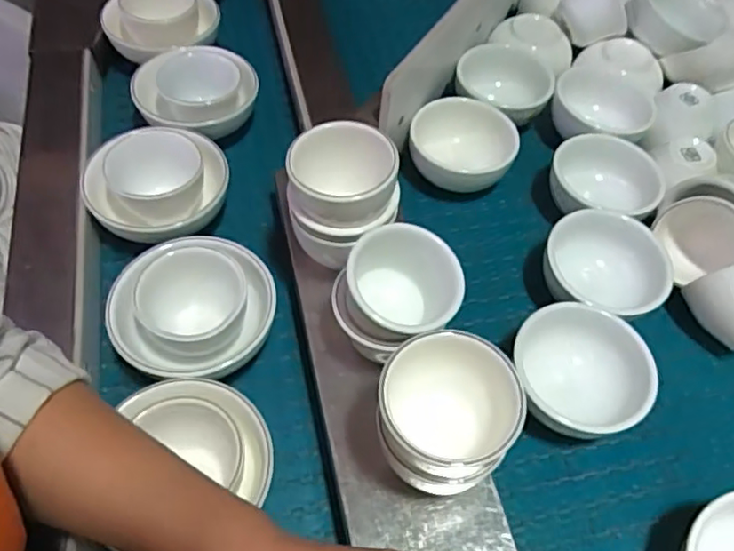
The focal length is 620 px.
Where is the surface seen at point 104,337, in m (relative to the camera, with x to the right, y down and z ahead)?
(-0.205, 0.048, 0.482)

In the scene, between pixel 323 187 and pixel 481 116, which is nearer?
pixel 323 187

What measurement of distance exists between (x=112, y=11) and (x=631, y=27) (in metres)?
0.544

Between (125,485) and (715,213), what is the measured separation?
0.518 meters

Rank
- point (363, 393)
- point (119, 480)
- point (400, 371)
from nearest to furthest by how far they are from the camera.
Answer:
point (119, 480) < point (400, 371) < point (363, 393)

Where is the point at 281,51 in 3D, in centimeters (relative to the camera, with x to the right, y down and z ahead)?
(-9.8, -25.6, 70.3)

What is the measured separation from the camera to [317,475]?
1.424 ft

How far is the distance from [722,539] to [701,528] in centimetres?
1.2

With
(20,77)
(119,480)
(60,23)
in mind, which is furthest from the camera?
(20,77)

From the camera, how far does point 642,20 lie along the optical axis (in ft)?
2.168

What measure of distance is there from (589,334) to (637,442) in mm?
89

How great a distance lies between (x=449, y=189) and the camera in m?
0.586

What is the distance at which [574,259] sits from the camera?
1.736 ft

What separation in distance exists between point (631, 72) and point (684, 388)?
1.138 ft

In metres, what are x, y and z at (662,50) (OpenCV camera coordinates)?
(0.320, -0.244, 0.667)

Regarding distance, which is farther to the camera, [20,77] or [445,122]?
[20,77]

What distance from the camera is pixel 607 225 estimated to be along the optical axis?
50.7 centimetres

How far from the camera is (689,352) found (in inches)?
20.30

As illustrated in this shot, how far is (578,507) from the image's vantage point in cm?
43.4

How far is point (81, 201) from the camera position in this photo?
0.472 metres

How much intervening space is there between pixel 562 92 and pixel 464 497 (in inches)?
16.76

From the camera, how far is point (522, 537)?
421mm

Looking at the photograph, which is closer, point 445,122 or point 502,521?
point 502,521
